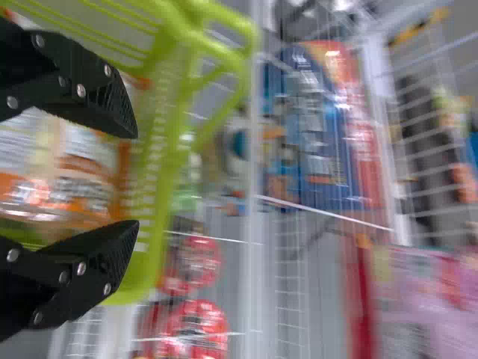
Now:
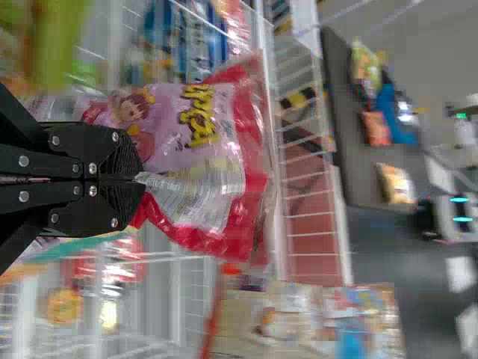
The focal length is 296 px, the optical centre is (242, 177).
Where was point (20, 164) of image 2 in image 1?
on the gripper
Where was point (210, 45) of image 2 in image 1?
[324, 116]
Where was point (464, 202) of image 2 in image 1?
out of view
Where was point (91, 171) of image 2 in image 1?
moved
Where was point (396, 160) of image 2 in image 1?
out of view
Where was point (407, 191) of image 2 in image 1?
out of view
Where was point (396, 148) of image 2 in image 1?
out of view
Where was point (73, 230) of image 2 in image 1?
on the gripper
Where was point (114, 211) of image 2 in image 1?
on the gripper
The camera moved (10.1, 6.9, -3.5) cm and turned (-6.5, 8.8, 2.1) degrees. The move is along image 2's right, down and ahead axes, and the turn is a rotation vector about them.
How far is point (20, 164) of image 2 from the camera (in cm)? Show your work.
In image 1: it moves with the camera, so can't triangulate
Depth by eye ≈ 9.8 cm
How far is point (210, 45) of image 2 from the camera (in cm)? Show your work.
In image 1: (324, 116)
Lens distortion: small
Without the rotation = (324, 116) rotated by (6.5, -8.8, -2.1) degrees = (276, 80)
Disparity in x = 276 − 210 = 66 px
Pixels from centre = 276 − 242 = 34 px
Depth = (focal length × move right − pixels from centre × move ahead) / disparity = (296 × 10.1 − 34 × (-3.5)) / 66 = (2989.6 − (-119)) / 66 = 3108.6 / 66 = 47.1 cm
